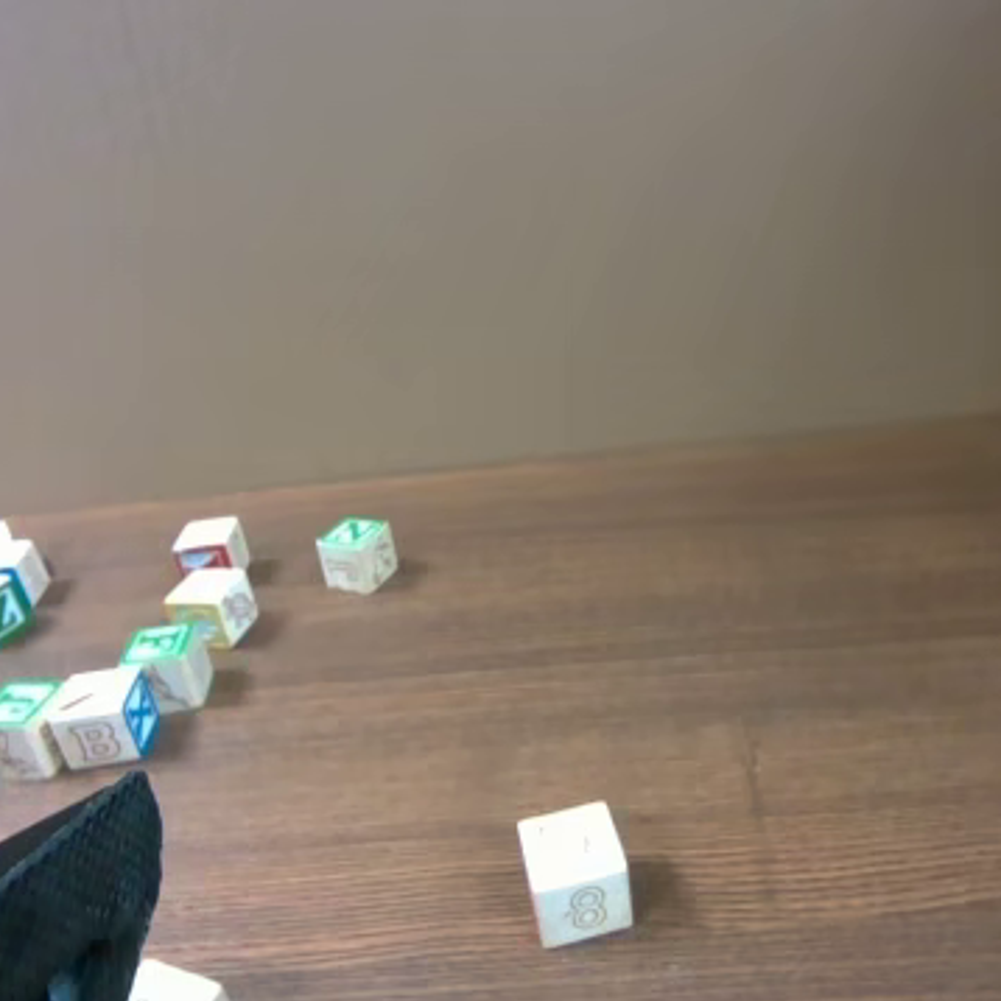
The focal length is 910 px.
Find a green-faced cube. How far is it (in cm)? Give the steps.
Pixel: (356, 546)
Endpoints: (320, 556), (395, 556)
Size in the image = 395 - 320 = 75 px
Real size ≈ 4.0 cm
Depth = focal length · real size / size in the image = 910 · 4.0 / 75 = 48.5 cm
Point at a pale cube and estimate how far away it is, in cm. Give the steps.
Pixel: (580, 876)
Endpoints: (565, 812), (591, 938)
Size in the image = √((591 - 565)² + (938 - 812)²) = 129 px
Real size ≈ 3.9 cm
Depth = focal length · real size / size in the image = 910 · 3.9 / 129 = 27.5 cm
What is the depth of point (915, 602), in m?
0.442
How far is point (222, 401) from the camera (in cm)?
60.5
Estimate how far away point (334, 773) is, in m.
0.370
